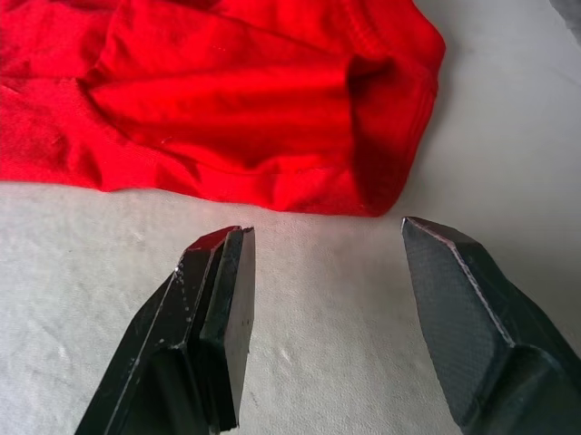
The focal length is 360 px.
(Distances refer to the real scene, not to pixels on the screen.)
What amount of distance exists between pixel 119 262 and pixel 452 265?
0.126 metres

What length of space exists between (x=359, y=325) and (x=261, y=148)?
0.081 meters

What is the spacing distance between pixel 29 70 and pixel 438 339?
23.3 centimetres

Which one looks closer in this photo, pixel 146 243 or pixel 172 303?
pixel 172 303

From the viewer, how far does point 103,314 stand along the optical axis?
0.134 m

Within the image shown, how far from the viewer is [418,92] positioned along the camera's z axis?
160 millimetres

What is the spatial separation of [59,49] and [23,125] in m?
0.053

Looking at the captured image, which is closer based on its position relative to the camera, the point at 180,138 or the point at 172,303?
the point at 172,303

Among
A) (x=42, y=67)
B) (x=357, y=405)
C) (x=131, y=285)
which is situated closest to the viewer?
(x=357, y=405)

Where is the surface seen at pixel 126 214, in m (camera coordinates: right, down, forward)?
(-0.072, -0.001, 0.154)

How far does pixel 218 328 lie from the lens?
60 mm

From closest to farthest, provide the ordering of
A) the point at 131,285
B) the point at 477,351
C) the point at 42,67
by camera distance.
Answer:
the point at 477,351 < the point at 131,285 < the point at 42,67

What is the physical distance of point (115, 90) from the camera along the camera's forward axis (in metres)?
0.163

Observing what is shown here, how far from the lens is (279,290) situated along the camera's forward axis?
0.131 m

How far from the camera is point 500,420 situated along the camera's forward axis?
0.061m

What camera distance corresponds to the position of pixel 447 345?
0.073 m

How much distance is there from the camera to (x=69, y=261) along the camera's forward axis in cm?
14.7

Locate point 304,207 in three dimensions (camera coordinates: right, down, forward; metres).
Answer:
(0.005, -0.003, 0.137)

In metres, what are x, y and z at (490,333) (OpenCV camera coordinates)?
(0.033, 0.020, 0.059)

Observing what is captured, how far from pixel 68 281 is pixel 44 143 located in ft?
0.226

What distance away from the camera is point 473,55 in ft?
0.608

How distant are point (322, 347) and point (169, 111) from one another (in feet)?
0.390

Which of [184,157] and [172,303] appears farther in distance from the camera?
[184,157]
